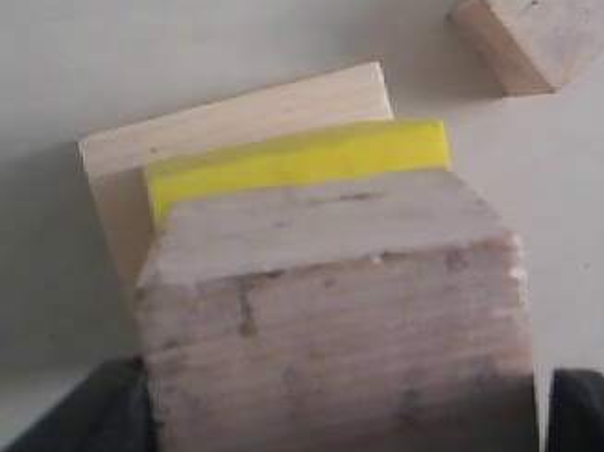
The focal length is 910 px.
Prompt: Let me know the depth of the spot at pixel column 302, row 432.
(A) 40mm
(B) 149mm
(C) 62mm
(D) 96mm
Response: D

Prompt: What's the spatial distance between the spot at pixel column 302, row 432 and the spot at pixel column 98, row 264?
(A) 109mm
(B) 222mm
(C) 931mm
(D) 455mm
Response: B

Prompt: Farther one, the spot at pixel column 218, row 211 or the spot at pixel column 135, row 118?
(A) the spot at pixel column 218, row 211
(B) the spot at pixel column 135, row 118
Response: B

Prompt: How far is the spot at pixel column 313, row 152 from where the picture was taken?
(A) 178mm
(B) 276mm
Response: A

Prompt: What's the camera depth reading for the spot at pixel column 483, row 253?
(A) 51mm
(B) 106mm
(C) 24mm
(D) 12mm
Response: B

